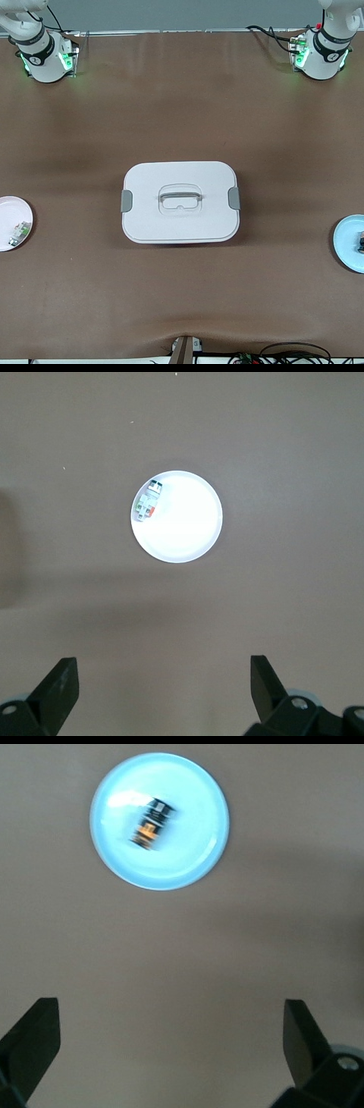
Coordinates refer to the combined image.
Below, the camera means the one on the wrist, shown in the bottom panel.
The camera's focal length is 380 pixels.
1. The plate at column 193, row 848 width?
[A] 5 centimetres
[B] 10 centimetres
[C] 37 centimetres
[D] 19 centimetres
[D]
